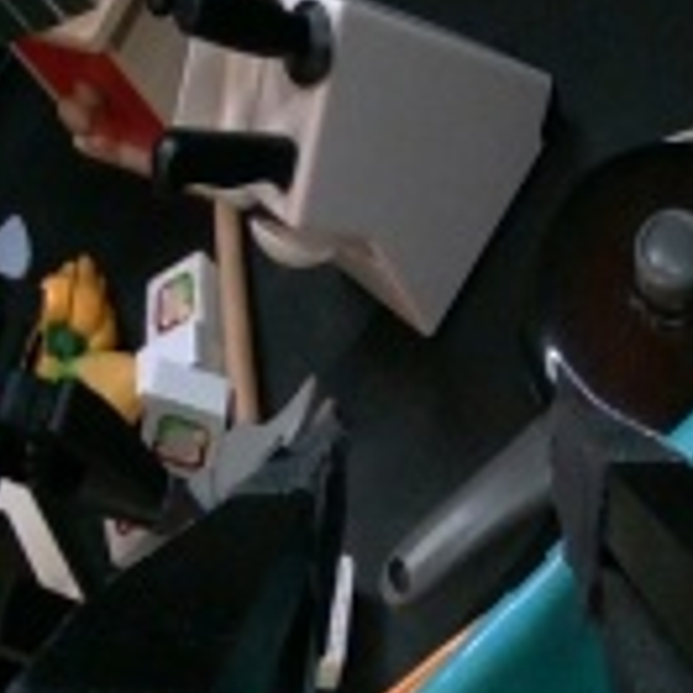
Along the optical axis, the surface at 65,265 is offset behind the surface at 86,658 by 47.1cm.
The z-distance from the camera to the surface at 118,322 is 50.3cm.
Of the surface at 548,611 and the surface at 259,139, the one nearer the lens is the surface at 548,611.
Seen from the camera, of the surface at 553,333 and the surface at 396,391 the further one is the surface at 396,391.
